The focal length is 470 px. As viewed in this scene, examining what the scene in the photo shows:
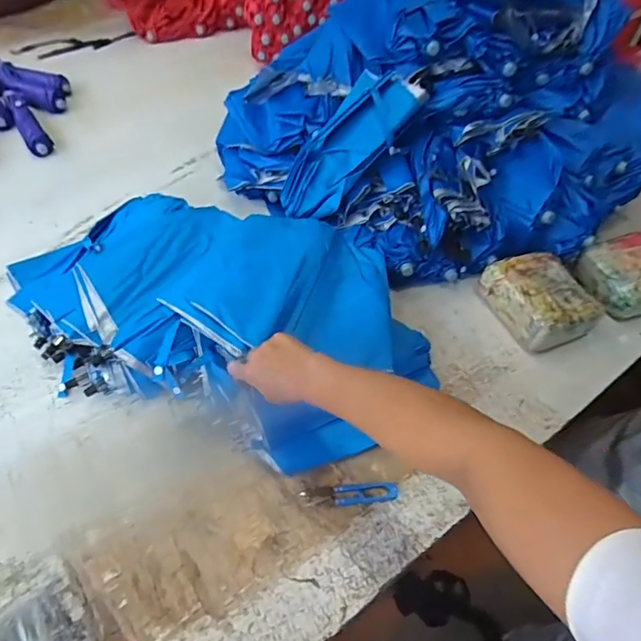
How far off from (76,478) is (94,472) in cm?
2.3

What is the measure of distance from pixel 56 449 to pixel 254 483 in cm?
28.0

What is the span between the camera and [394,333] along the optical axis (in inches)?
26.70

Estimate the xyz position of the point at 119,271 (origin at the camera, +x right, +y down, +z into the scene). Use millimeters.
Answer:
(-301, -72, 687)

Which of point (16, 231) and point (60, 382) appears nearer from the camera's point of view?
point (60, 382)

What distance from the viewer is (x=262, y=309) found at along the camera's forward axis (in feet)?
2.200

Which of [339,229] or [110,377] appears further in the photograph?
[339,229]

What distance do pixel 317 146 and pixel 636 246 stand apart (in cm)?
54.0

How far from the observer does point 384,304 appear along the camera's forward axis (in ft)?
2.289

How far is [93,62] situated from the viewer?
1.303m

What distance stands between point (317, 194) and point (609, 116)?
53.0 cm

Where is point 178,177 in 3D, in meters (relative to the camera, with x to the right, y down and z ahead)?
(-0.305, -0.303, 0.997)

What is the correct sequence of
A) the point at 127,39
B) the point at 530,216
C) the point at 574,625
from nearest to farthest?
the point at 574,625
the point at 530,216
the point at 127,39

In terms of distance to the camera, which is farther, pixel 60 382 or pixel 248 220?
pixel 248 220

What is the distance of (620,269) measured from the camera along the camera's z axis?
777 millimetres

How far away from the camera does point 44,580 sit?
0.506 m

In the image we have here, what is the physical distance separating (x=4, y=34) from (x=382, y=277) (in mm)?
1533

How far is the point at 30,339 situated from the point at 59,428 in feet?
0.572

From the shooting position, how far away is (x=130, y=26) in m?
1.418

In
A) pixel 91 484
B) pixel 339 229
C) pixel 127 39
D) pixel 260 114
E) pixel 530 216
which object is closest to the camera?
pixel 91 484

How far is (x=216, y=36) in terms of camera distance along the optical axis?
1.407 meters

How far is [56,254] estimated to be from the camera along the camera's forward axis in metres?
0.803

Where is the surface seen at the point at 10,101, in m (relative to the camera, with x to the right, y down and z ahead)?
(-0.748, -0.523, 1.112)
